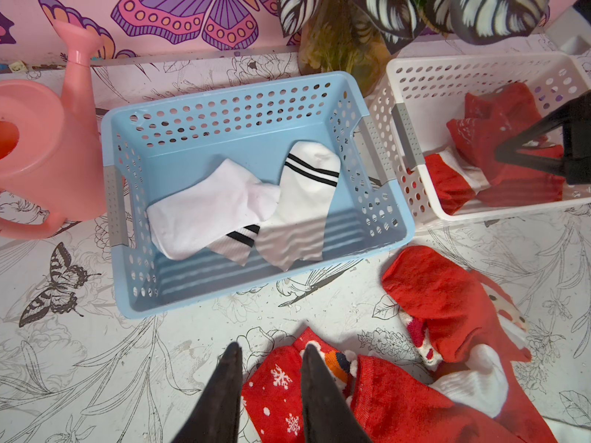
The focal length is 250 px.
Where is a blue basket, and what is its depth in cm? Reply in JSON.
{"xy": [168, 140], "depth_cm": 33.1}
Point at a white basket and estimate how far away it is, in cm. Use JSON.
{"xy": [429, 83], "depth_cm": 36.6}
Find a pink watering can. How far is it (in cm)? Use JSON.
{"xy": [20, 137], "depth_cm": 21.4}
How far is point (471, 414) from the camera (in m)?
0.25
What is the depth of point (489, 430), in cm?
24.5
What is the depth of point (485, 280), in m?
0.32
